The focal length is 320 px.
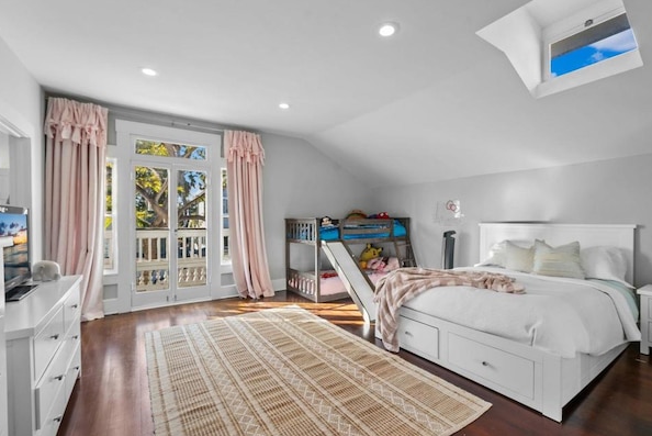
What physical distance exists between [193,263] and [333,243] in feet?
6.37

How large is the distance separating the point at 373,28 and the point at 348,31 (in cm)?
18

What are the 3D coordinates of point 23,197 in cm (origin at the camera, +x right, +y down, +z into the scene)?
(-272, -19, 295)

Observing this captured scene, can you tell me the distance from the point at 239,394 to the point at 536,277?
2.68 meters

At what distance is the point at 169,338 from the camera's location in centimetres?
303

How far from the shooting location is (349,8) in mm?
1975

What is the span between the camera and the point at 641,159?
2.88 meters

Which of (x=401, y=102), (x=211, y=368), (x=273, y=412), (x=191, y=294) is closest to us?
(x=273, y=412)

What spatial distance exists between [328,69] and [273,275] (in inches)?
126

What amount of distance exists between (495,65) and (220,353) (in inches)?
130

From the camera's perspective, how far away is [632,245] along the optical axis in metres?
2.89

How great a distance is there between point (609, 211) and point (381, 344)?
8.58 feet

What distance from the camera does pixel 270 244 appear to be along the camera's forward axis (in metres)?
4.96

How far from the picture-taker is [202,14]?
206 cm

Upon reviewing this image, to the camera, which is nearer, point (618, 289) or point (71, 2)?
point (71, 2)

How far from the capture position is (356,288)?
370 centimetres

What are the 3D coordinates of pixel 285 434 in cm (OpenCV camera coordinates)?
(-21, 114, 169)

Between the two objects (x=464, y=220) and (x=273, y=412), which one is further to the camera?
(x=464, y=220)

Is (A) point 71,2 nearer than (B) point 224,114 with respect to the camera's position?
Yes

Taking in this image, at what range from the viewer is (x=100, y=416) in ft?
6.26

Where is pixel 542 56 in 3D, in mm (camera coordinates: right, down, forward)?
(1889, -1405, 2708)

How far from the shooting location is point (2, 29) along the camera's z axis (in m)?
2.27

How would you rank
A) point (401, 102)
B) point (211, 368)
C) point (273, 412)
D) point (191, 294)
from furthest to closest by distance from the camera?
1. point (191, 294)
2. point (401, 102)
3. point (211, 368)
4. point (273, 412)
